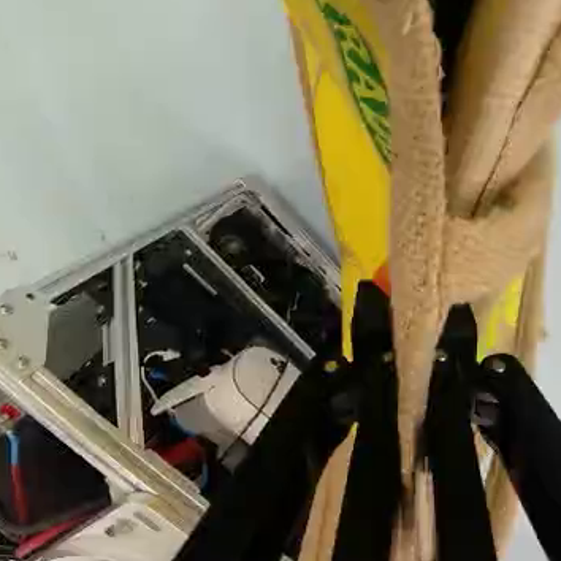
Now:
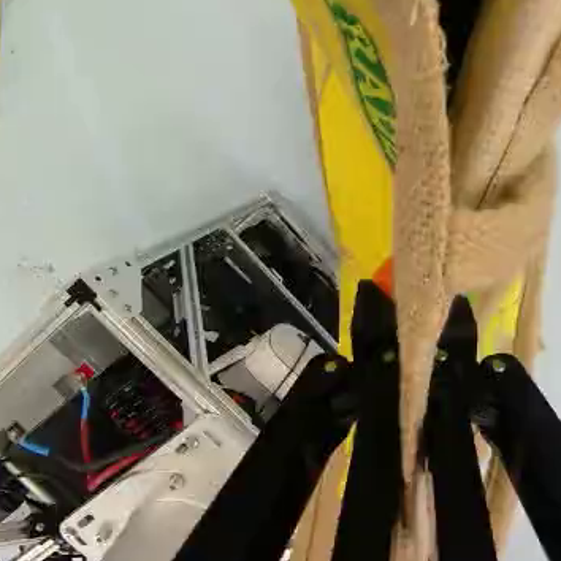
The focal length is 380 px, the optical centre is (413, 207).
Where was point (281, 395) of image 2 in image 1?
[251, 435]
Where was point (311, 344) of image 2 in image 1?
[288, 370]
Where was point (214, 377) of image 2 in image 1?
[166, 417]
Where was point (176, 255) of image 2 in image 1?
[109, 274]
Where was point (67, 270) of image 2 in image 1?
[30, 257]
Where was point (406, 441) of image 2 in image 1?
moved
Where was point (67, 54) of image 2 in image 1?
[9, 12]
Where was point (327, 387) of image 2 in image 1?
on the gripper
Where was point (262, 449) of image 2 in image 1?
on the gripper
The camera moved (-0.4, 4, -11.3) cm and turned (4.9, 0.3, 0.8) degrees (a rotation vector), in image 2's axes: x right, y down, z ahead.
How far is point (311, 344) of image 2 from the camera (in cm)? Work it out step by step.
Match in image 1: (288, 370)
Lens distortion: small
Corrected for the turn = (288, 370) rotated by (-4.9, -0.3, -0.8) degrees = (283, 412)
Parallax in y = 412 - 344 = 68 px
Pixels from centre = 412 - 207 = 205 px
Depth = (focal length * move down - pixels from centre * move ahead) / parallax = (380 * 4 - 205 * (-11.3)) / 68 = (1520 - (-2316.5)) / 68 = 3836.5 / 68 = 56.4 cm
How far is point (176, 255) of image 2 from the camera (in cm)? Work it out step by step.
Match in image 1: (109, 274)
Lens distortion: small
Corrected for the turn = (109, 274) rotated by (-4.9, -0.3, -0.8) degrees = (101, 313)
Parallax in x = 101 - 176 = -75 px
Pixels from centre = 101 - 413 = -312 px
Depth = (focal length * move right - pixels from centre * move ahead) / parallax = (380 * (-0.4) - (-312) * (-11.3)) / (-75) = (-152 - 3525.6) / (-75) = -3677.6 / (-75) = 49.0 cm
